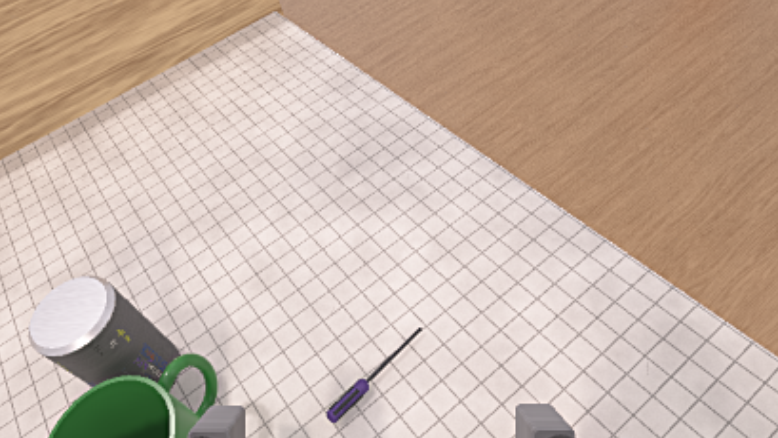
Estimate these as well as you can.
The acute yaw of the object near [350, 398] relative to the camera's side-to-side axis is 44 degrees.
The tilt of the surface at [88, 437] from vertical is 0 degrees.
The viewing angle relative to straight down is 38 degrees.
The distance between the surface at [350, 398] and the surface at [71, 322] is 217 mm.
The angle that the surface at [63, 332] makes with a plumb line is 90 degrees.
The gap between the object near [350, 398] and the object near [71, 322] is 143 mm.
